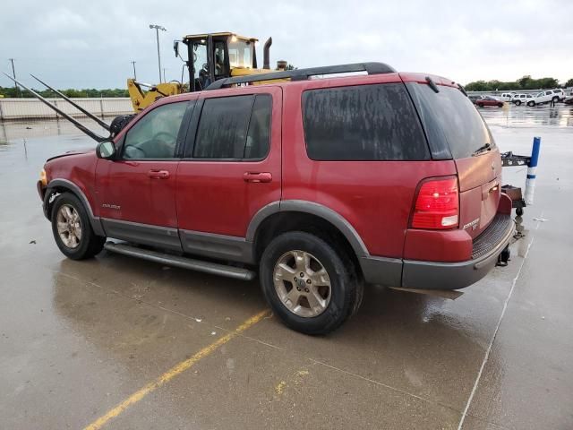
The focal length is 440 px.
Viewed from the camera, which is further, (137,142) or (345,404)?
(137,142)

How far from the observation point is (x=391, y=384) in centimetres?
281

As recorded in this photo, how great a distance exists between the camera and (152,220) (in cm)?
420

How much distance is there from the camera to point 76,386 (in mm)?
2803

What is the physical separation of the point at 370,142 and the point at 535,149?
4.55 meters

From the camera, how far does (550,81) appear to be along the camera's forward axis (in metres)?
74.4

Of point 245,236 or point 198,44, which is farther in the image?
point 198,44

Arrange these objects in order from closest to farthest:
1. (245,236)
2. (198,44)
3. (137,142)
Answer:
(245,236)
(137,142)
(198,44)

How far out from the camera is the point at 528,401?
8.60 ft

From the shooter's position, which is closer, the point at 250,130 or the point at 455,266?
the point at 455,266

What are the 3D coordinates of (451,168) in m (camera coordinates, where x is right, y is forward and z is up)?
(1.04, 2.76, 0.29)

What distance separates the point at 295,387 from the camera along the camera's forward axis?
9.15ft

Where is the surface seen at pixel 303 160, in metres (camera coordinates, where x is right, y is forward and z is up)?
(0.12, 3.22, 0.40)

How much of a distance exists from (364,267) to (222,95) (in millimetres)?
1950

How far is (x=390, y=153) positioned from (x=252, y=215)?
1208mm

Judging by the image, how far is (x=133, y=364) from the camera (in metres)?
3.05

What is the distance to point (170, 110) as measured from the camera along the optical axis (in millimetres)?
4207

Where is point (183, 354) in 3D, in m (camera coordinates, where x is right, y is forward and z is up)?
(-0.74, 3.16, -1.01)

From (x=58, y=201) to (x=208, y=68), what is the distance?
8863 millimetres

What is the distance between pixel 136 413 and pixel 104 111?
44.8 metres

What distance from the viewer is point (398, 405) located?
2.61 m

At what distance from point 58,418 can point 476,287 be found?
3604 mm

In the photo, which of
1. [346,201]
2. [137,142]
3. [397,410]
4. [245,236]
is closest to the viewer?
[397,410]
